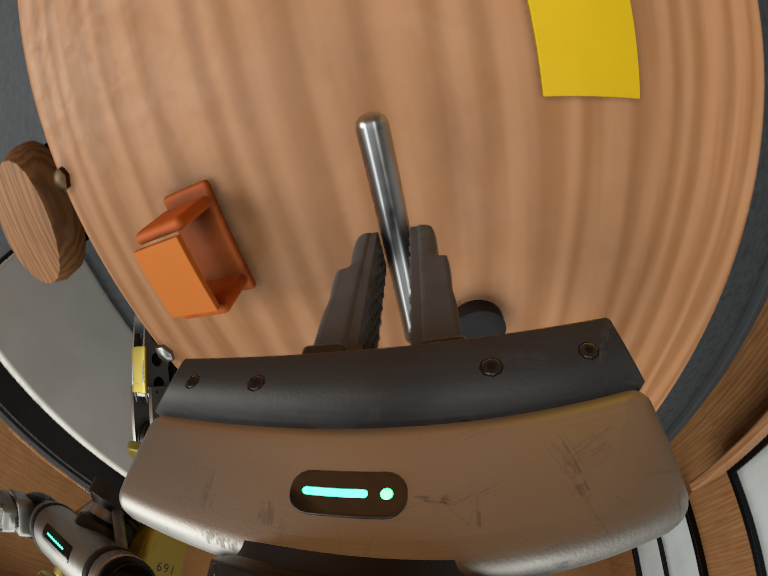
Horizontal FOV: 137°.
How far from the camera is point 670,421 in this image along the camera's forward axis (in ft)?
5.999

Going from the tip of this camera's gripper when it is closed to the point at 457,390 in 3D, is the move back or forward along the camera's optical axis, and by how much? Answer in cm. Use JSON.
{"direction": "back", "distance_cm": 9.6}

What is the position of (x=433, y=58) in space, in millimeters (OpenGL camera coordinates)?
(29, 135, -155)

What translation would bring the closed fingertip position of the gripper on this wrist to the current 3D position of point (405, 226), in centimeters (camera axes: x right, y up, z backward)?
(0.3, 0.8, 0.9)

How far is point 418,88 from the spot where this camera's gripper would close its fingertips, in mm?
102

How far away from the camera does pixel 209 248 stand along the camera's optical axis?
232mm

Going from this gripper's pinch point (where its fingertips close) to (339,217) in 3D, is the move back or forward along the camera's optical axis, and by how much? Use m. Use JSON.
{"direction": "forward", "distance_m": 0.070}

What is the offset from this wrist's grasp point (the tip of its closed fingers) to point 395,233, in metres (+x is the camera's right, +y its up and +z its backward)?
(-0.001, 0.005, 0.009)

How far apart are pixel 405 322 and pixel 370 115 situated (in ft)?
0.351

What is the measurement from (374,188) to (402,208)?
0.015m

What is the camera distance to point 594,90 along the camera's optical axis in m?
0.149

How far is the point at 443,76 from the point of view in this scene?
16.1 cm

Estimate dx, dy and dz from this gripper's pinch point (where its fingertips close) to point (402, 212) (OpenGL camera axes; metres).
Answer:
(0.002, 0.014, 0.013)

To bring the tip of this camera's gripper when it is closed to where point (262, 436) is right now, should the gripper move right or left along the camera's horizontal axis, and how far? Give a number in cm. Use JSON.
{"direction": "left", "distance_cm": 3.0}

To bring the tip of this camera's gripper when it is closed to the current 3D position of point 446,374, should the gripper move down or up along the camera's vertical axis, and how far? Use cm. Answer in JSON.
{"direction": "down", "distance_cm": 3.6}

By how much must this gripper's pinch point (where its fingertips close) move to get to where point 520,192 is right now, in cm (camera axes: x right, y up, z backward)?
(8.7, 4.6, -5.0)

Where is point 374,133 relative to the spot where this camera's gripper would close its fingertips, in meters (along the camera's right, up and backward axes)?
(-0.010, 0.042, 0.034)

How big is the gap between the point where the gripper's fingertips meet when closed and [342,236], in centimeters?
8.9

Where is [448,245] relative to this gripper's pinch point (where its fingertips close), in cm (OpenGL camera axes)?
(4.0, 1.2, -7.8)
